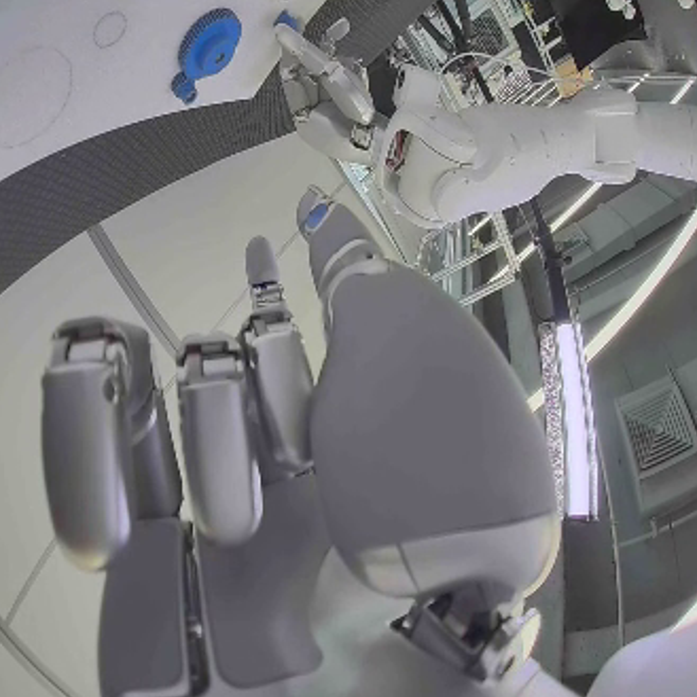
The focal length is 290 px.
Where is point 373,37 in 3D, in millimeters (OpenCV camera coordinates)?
(56, -503, 438)

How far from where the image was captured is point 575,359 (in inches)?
21.38

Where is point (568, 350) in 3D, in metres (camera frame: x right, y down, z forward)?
(0.514, 0.019, 0.558)

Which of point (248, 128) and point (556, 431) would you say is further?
point (556, 431)

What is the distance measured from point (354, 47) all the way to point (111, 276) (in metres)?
0.761

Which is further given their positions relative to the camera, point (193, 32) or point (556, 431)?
point (556, 431)

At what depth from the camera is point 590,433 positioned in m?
0.479

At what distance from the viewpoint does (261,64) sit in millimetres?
278

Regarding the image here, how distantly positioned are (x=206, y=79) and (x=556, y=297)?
78.9 cm

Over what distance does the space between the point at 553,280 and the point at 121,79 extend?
0.865 m

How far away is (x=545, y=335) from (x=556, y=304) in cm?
7.1

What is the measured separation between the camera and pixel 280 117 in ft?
1.644

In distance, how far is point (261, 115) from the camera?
1.392ft

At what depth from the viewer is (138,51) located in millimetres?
129

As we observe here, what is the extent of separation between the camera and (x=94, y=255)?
56.6 centimetres

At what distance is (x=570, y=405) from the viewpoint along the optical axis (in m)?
0.529

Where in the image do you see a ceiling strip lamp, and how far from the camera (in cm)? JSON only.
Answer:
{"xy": [570, 409], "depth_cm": 52.6}
